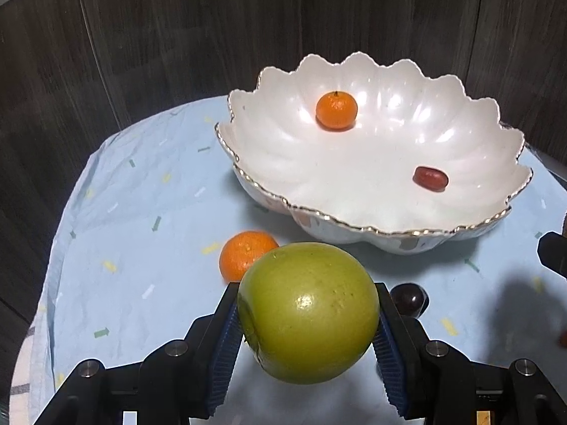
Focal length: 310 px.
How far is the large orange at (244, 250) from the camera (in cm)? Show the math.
Actual size ~ 4.1 cm
Opposite edges: (220, 272), (265, 232)
Size in pixels = sqrt((265 - 220)**2 + (272 - 232)**2) = 60 px
Depth = focal length * actual size / size in pixels = 310 * 4.1 / 60 = 21.2 cm
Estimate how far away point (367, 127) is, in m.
0.346
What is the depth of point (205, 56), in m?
0.492
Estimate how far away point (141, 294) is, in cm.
20.9
